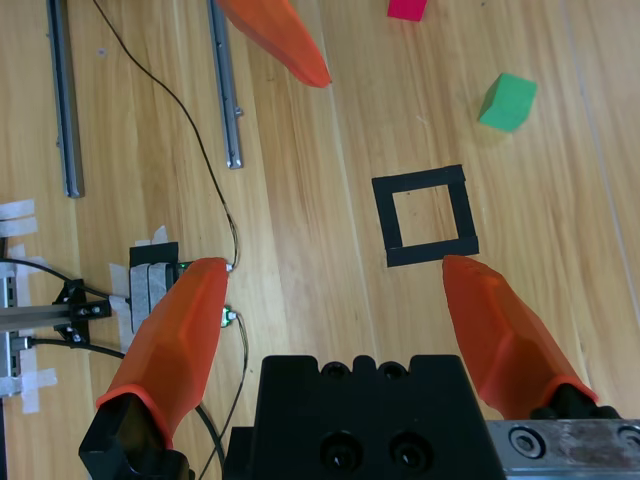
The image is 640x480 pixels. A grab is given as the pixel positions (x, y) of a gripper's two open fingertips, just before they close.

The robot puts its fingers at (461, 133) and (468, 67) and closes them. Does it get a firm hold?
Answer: No

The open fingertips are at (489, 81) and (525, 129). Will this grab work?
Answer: Yes

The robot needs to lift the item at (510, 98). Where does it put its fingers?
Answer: [[468, 100], [535, 120]]

